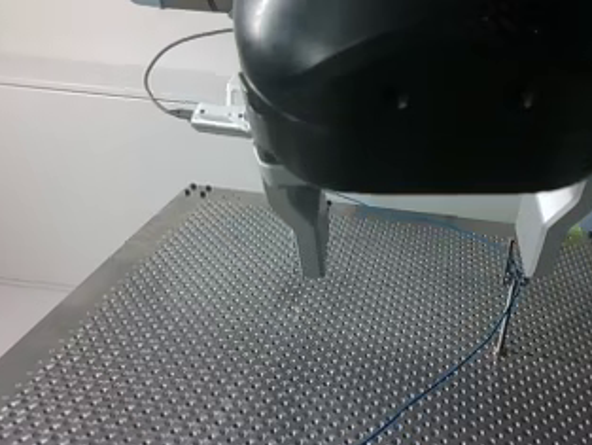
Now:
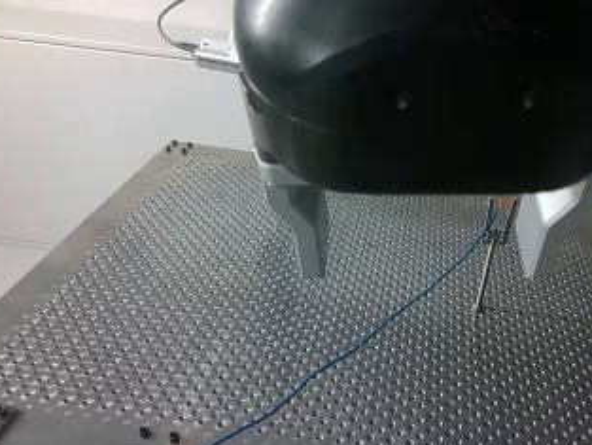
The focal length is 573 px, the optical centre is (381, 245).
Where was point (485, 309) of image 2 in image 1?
[507, 353]
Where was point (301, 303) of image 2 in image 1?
[318, 347]
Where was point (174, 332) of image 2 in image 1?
[189, 377]
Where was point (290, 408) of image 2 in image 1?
out of view
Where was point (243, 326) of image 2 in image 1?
[258, 371]
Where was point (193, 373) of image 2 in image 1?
[207, 421]
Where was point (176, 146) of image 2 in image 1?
[195, 189]
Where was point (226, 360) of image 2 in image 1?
[240, 407]
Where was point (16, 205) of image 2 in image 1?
[37, 248]
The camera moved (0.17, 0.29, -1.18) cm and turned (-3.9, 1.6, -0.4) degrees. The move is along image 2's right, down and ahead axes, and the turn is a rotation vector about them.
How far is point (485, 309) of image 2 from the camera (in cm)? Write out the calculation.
Match in image 1: (507, 353)
Lens distortion: small
With the camera's turn undone = (507, 353) rotated by (3.9, -1.6, 0.4) degrees = (488, 313)
Parallax in y = 313 - 309 = 4 px, too small to triangulate
Estimated depth ~ 77.6 cm
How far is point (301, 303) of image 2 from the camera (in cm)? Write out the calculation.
Match in image 1: (318, 347)
Lens distortion: small
With the camera's turn undone = (318, 347) rotated by (3.9, -1.6, 0.4) degrees = (302, 307)
Parallax in y = 307 - 303 = 4 px, too small to triangulate
Estimated depth ~ 74.9 cm
